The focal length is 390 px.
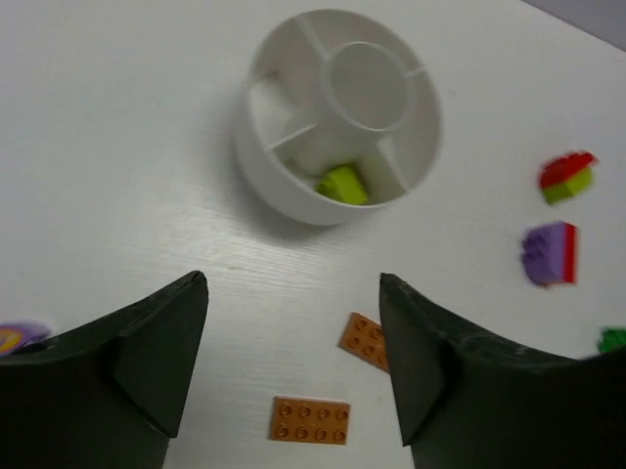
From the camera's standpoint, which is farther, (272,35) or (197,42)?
(197,42)

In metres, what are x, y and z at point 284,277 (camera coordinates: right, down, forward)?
(-0.018, 0.034, 0.327)

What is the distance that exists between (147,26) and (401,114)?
0.233 metres

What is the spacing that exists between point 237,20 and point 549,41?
1.331ft

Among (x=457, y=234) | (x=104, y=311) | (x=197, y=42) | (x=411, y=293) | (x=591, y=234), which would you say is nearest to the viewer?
(x=411, y=293)

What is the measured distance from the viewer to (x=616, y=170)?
49.2cm

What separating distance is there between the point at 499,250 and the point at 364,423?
228mm

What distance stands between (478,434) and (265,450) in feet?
0.908

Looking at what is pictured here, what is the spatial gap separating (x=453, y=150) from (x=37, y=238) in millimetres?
388

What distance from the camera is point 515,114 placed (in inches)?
17.68

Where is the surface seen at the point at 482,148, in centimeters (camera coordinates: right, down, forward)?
(19.7, -10.0, 42.4)

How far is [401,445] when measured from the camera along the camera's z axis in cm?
33.7

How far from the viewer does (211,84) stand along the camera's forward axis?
335 millimetres

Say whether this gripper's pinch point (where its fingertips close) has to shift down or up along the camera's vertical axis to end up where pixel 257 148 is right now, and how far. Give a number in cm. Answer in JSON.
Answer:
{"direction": "up", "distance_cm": 7.5}

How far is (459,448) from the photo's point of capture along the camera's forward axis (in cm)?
7.4

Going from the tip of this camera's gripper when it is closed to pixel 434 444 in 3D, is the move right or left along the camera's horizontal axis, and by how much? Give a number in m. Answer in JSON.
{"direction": "right", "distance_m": 0.035}

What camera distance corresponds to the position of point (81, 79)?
0.301 metres

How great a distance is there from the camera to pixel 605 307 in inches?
17.53

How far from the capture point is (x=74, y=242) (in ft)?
0.921

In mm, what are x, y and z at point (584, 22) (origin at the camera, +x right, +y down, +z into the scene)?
(370, -286, 505)

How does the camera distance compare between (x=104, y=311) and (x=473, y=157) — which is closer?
(x=104, y=311)

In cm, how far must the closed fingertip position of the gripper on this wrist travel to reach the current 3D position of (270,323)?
17.8

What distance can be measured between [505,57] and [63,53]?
18.39 inches

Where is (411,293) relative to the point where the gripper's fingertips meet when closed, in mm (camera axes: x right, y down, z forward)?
(38, 0, -32)

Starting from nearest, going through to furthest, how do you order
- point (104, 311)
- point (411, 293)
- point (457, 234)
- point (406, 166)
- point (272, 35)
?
point (411, 293) < point (272, 35) < point (104, 311) < point (406, 166) < point (457, 234)

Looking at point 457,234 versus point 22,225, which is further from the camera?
point 457,234

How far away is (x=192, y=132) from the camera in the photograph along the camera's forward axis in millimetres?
322
